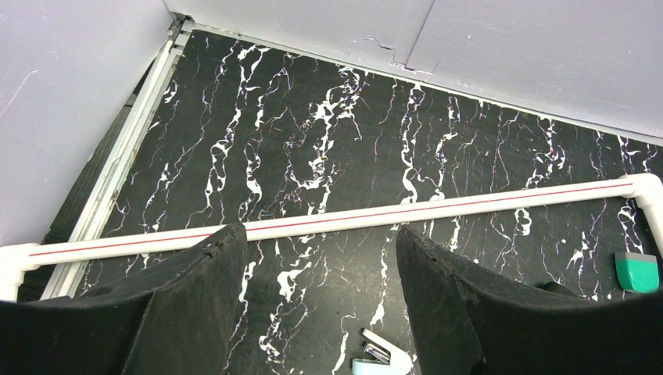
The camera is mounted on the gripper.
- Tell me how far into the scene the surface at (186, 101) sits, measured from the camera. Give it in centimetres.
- 50.7 cm
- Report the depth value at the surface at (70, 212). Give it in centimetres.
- 46.1 cm
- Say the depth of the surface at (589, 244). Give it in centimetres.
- 47.6 cm
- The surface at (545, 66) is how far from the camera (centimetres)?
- 46.8 cm
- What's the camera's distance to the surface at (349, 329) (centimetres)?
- 42.8 cm
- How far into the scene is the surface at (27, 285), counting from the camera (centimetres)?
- 41.6 cm
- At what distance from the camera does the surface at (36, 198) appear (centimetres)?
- 42.5 cm
